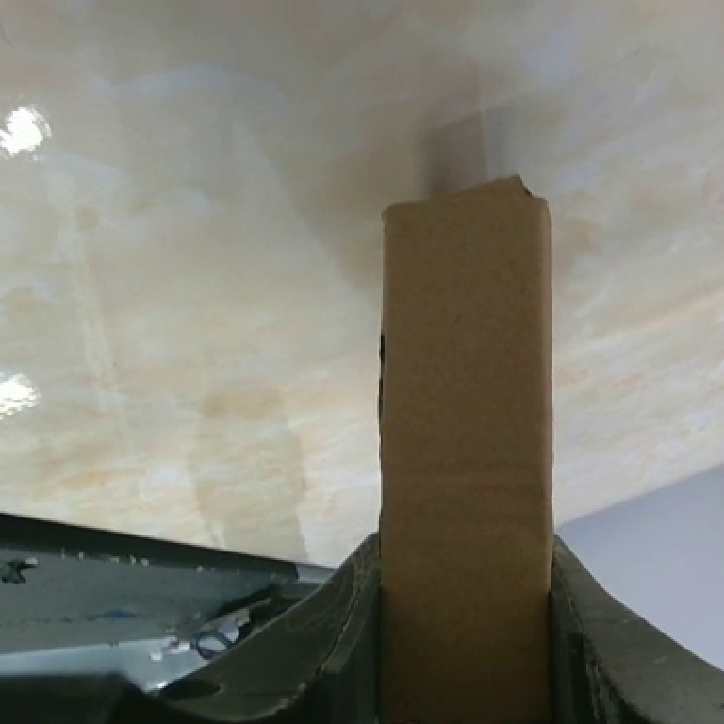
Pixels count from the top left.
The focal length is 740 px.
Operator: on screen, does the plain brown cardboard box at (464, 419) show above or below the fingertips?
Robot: above
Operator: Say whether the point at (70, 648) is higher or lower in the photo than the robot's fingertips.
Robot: lower
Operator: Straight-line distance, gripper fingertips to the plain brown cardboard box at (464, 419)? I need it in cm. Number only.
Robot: 4.1
